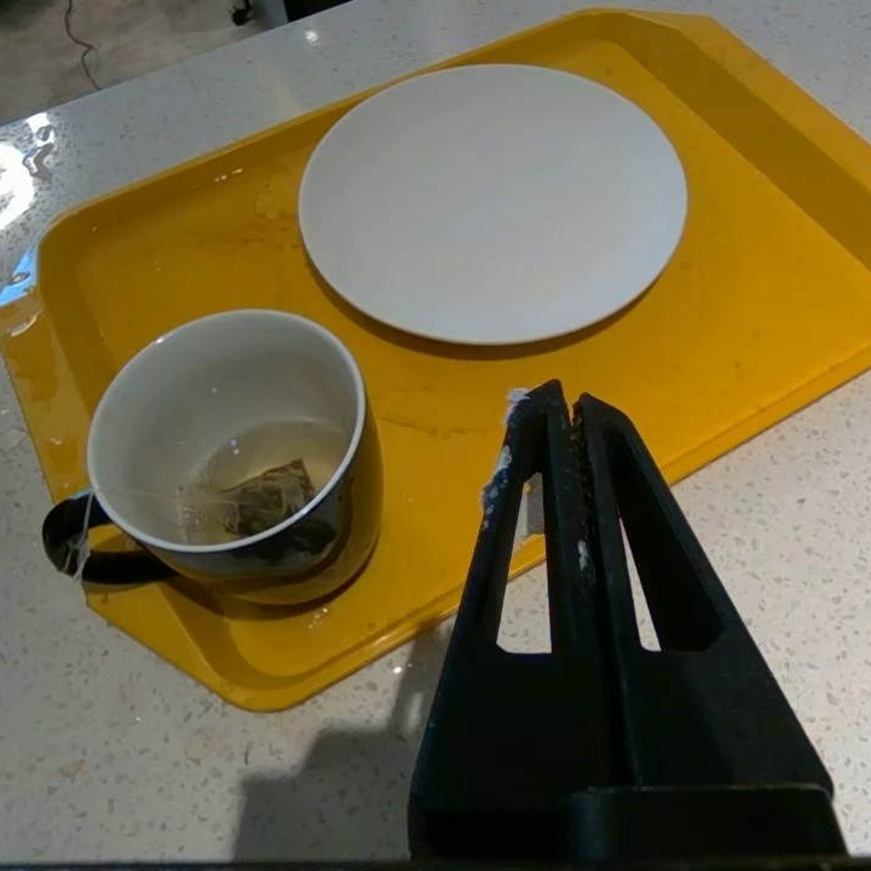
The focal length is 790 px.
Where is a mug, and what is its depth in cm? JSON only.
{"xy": [251, 370], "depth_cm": 29.2}
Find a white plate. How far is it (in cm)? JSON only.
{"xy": [492, 197], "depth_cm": 42.6}
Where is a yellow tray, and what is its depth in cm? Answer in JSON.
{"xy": [794, 294], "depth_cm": 40.3}
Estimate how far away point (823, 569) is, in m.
0.331
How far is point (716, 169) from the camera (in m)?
0.449
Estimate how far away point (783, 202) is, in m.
0.435
